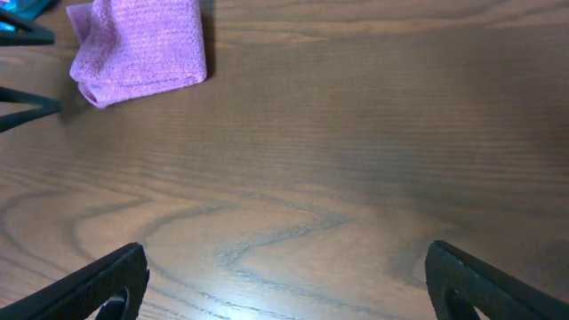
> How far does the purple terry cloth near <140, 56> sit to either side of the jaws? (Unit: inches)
Should be 6.0 inches left.
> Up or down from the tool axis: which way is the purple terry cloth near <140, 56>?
Go up.
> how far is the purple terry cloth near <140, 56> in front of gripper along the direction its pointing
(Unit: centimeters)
Looks like 25.1 centimeters.
